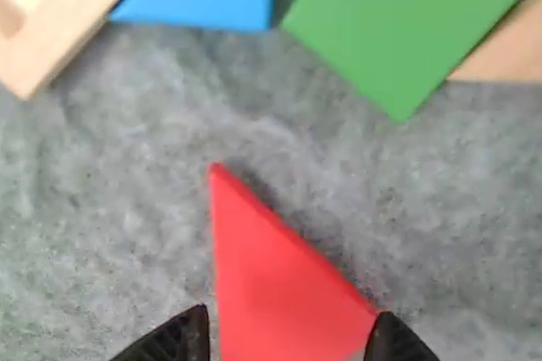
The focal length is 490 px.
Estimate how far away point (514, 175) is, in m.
0.131
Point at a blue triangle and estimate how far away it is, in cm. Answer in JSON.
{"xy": [240, 9], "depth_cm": 10.8}
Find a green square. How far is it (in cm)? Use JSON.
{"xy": [393, 40], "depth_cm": 10.8}
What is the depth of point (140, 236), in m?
0.148
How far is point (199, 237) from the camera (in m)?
0.147
